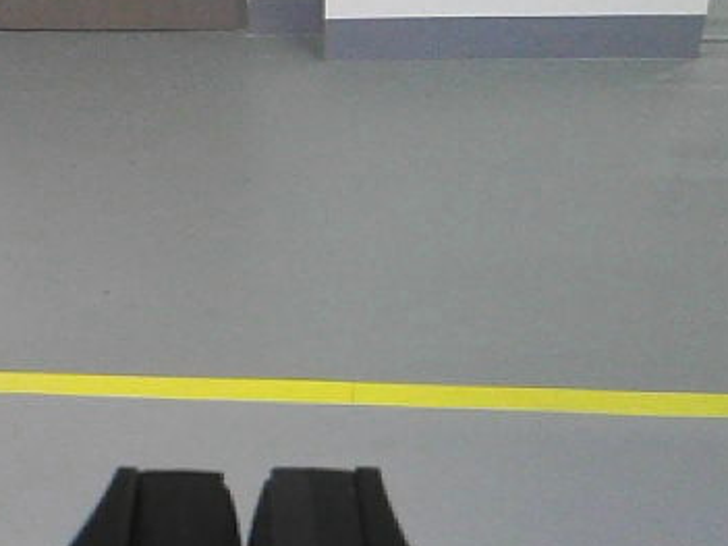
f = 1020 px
From the camera's viewpoint, is the point at 127,333 closer in than the point at 202,181?
(1) Yes
(2) No
1
Give me the range from the camera to the point at 127,212.
(1) 2.02 meters
(2) 3.81 meters
1
How far does the point at 490,422 sit from the point at 612,459?
(1) 0.35 meters
(2) 0.08 meters
(3) 0.17 meters
3
What is the direct line distance between the point at 127,212 and the point at 69,337?
(1) 0.21 meters
(2) 0.87 meters
(3) 0.43 meters
(4) 1.75 meters
3
The point at 490,422 — depth?
(1) 0.83 meters
(2) 2.67 meters
(3) 0.46 meters
(4) 1.49 meters
4
At what distance from the camera does the point at 612,459 appear?
(1) 2.09 meters
(2) 1.43 meters
(3) 0.98 meters
2
